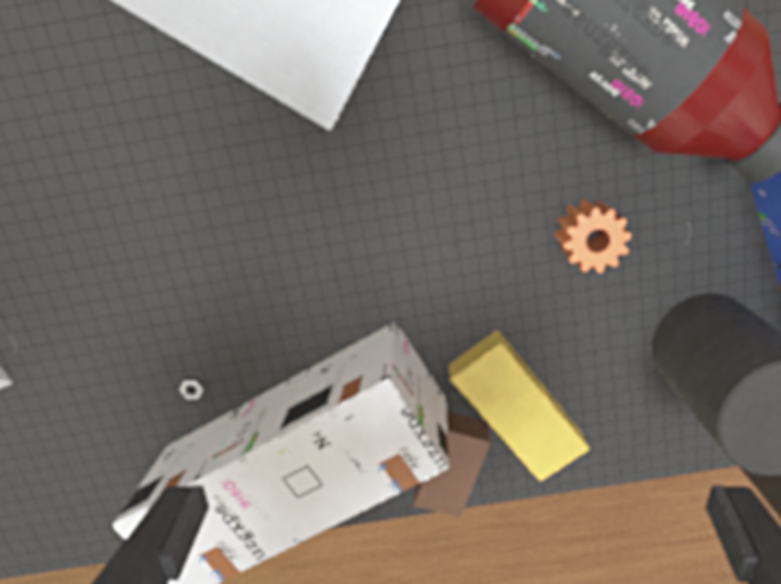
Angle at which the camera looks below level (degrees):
71
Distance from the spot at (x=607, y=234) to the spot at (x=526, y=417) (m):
0.099
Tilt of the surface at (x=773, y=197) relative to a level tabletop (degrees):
90
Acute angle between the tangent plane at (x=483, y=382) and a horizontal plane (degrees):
0
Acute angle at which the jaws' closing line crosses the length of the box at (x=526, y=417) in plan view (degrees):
52
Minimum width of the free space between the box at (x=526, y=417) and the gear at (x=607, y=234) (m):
0.051
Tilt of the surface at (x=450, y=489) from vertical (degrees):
90
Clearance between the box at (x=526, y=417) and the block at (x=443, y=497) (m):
0.005
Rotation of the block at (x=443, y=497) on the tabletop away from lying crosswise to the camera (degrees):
74
